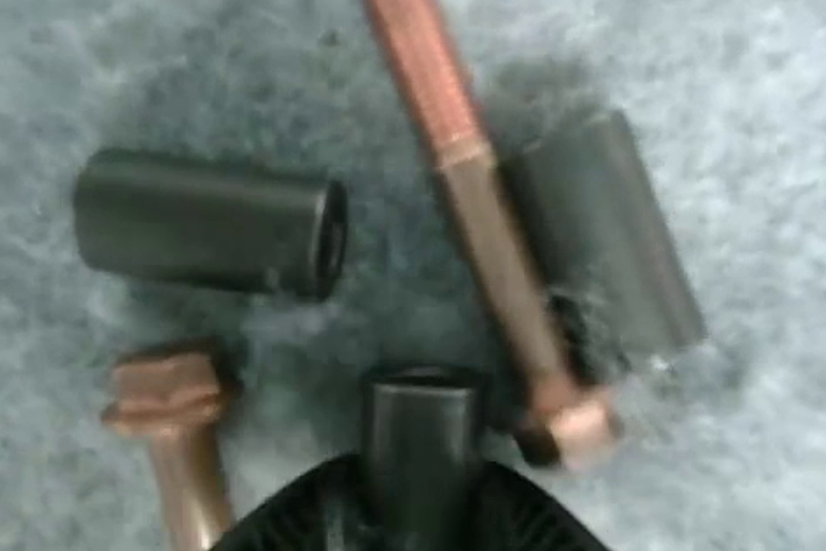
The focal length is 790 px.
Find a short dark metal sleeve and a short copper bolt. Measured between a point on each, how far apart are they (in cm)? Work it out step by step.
Short dark metal sleeve: at (220, 225), depth: about 10.4 cm
Short copper bolt: at (172, 397), depth: about 11.1 cm
Gap across the image: about 2.5 cm
Depth gap = 11.1 - 10.4 = 0.7 cm
Total distance = sqrt(gap across the image^2 + depth gap^2) = sqrt(2.5^2 + 0.7^2) = 2.6 cm
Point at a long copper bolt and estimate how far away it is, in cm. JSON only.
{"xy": [570, 413], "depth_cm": 10.8}
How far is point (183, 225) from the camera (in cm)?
10.5
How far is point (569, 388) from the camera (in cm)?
11.0
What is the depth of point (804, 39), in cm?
11.0
